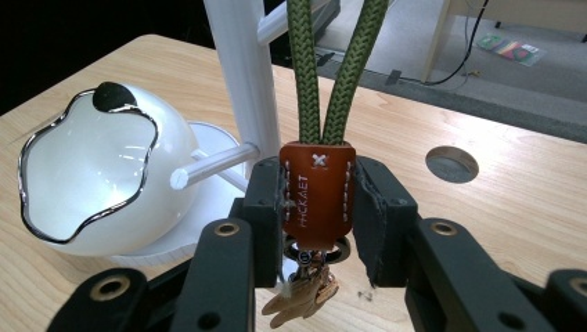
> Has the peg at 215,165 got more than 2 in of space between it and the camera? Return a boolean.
True
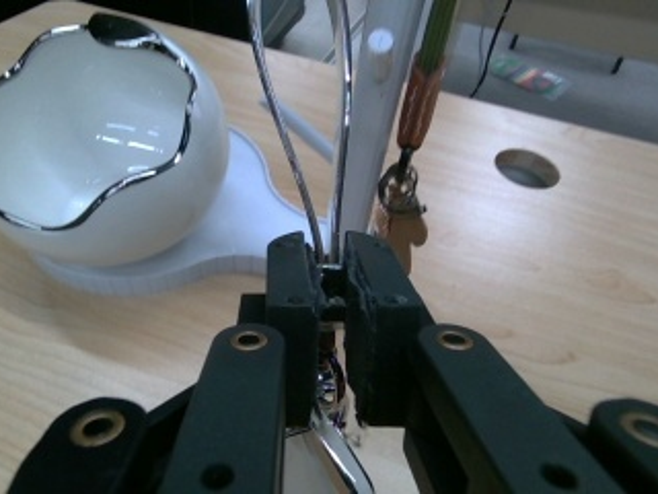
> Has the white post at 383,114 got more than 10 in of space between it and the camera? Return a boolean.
False
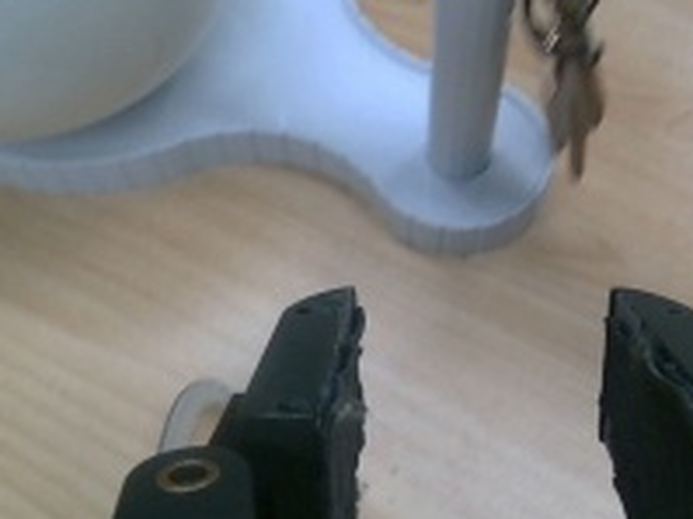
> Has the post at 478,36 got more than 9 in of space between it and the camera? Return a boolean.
False
